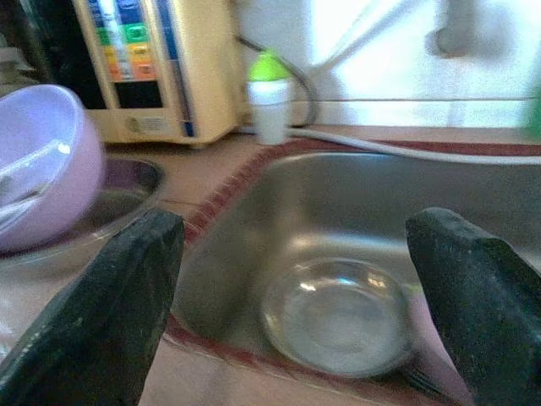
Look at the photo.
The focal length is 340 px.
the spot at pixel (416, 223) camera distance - 94 mm.
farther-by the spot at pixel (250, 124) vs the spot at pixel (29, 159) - 193 mm.
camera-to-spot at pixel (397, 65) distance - 446 mm.
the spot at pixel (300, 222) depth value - 456 mm.
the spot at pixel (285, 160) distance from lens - 436 mm.
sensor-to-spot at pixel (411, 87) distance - 453 mm.
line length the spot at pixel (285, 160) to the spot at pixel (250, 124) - 104 mm.
